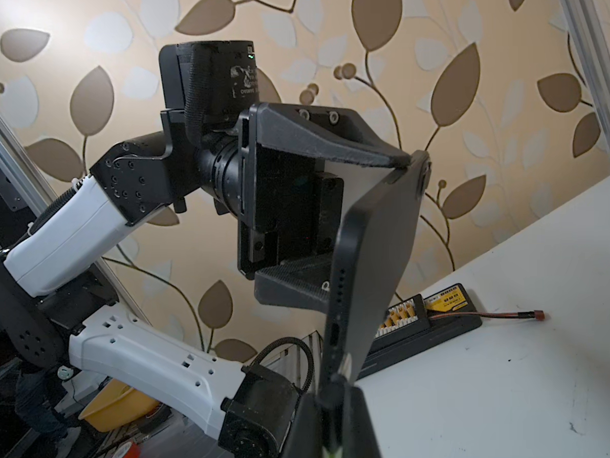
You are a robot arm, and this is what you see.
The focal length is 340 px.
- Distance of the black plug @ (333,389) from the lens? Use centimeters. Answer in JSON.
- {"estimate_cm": 9.3}
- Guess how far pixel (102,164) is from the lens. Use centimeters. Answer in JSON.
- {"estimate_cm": 29.8}
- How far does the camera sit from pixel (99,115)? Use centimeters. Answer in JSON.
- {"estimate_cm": 66.4}
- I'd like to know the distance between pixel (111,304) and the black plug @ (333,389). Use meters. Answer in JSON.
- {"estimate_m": 0.415}
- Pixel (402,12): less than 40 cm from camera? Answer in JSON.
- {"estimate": false}
